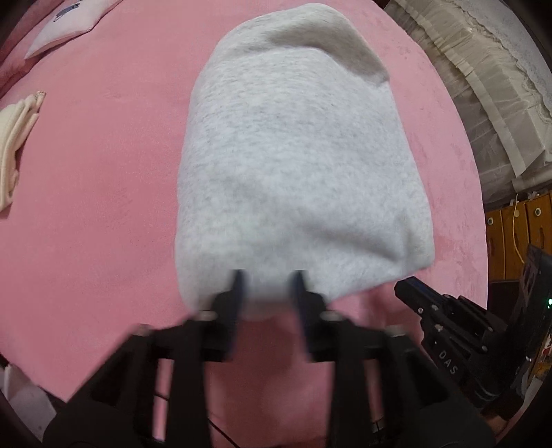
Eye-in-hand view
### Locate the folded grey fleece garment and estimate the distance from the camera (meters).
(296,179), 0.135 m

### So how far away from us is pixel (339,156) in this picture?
Estimated at 0.153 m.

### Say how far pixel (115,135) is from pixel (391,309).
About 0.441 m, straight-line.

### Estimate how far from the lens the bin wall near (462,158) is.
This photo doesn't show any bin wall.

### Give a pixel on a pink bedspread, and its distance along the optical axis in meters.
(103,179), 0.202 m

